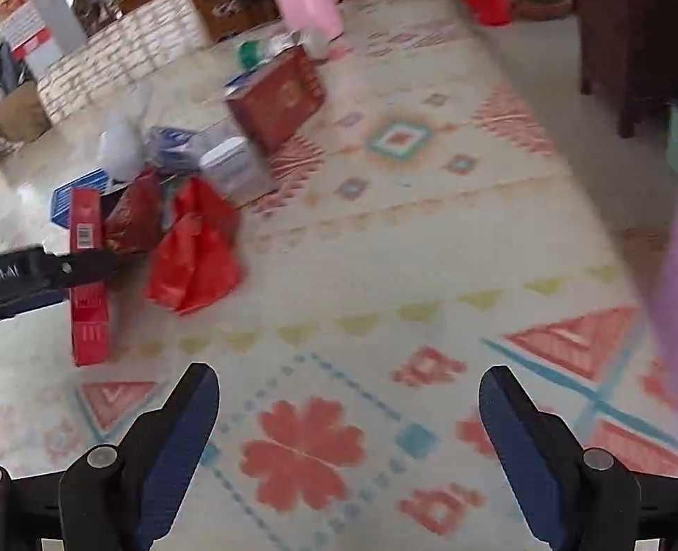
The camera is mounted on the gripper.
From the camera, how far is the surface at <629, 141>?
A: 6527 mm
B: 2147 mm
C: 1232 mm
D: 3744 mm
C
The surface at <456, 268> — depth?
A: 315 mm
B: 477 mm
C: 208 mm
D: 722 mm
C
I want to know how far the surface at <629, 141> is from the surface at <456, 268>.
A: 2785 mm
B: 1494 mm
B
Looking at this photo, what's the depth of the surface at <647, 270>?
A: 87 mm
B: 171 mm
B
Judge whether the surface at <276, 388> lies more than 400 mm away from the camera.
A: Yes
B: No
B
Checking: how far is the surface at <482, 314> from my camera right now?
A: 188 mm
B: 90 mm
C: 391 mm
A
